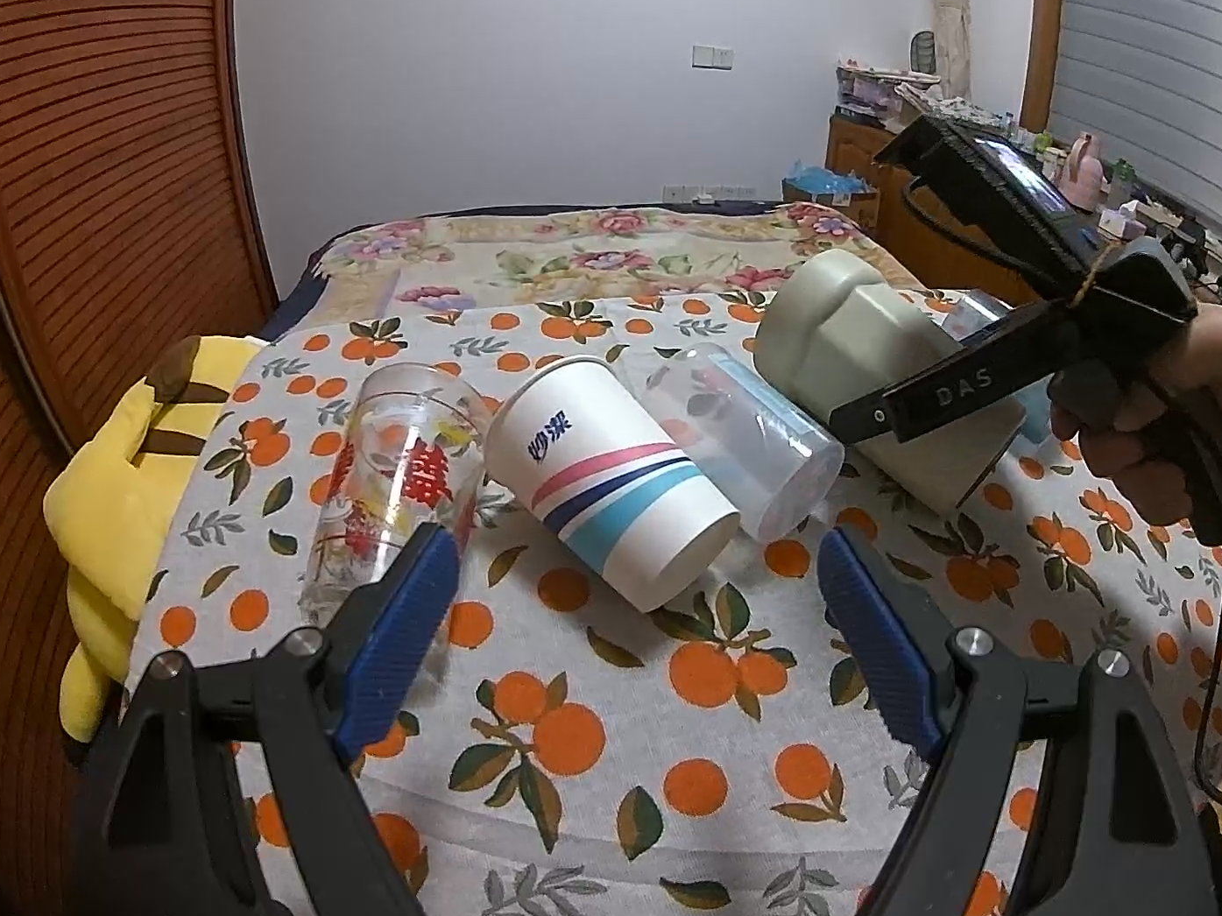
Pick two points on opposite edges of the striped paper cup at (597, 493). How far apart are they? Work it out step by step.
Real size ≈ 5.4 cm
Opposite edges: (557, 534), (662, 429)
Size in the image = √((662 − 557)² + (534 − 429)²) = 148 px
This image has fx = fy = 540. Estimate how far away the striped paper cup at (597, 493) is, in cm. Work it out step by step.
Distance from the camera = focal length × real size ÷ size in the image = 540 × 5.4 ÷ 148 = 19.7 cm
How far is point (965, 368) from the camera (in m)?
0.17
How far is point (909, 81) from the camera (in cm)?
166.1
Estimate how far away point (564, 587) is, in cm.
20.3
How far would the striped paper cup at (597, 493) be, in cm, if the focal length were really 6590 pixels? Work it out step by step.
Distance from the camera = focal length × real size ÷ size in the image = 6590 × 5.4 ÷ 148 = 240.4 cm
